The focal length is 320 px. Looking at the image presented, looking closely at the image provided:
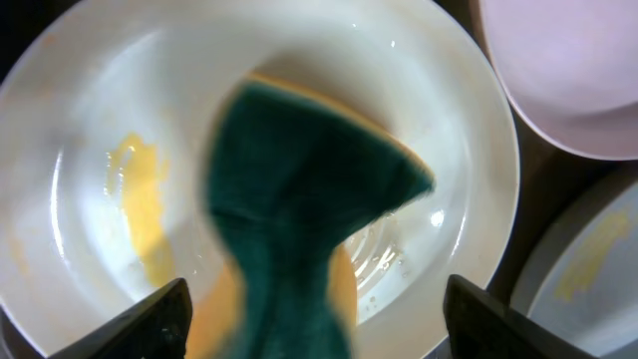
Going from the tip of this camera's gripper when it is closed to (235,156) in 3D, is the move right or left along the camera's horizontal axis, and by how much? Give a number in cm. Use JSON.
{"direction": "left", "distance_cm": 2.3}

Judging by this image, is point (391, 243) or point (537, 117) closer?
point (537, 117)

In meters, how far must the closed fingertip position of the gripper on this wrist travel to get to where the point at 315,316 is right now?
0.022

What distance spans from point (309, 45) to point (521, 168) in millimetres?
116

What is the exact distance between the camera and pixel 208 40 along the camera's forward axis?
10.6 cm

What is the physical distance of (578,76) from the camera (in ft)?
0.449

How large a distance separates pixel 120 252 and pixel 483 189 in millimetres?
151

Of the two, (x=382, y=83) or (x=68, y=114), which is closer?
(x=68, y=114)

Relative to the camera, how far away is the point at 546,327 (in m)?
0.202

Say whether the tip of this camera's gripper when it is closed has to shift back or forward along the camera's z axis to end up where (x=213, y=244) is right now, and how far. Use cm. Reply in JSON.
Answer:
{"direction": "forward", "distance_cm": 4.1}

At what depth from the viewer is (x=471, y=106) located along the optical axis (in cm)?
12.2

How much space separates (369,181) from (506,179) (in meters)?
0.069

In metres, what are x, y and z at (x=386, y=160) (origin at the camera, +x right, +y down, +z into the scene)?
(0.020, -0.006, 0.098)

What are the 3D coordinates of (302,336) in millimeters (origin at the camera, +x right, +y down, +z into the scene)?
(-6, 55, 113)

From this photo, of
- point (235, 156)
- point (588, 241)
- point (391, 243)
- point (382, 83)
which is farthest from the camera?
point (588, 241)

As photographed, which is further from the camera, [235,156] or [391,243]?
[391,243]

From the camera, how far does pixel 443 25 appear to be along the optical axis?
0.100 metres

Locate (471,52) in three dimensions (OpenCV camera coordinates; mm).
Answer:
(50, -42, 106)

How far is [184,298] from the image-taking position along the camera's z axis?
9.1 cm

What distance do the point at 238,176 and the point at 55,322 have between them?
0.299 ft

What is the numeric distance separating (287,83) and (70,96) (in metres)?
0.067

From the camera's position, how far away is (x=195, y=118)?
0.378 ft

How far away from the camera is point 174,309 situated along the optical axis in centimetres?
8.4

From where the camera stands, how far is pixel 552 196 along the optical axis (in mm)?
163

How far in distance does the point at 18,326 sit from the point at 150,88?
0.091 m

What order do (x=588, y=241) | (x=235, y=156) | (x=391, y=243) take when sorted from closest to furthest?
(x=235, y=156) < (x=391, y=243) < (x=588, y=241)

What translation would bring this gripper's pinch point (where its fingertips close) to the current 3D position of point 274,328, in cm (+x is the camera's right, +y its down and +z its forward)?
(-1.5, 1.7, 1.6)
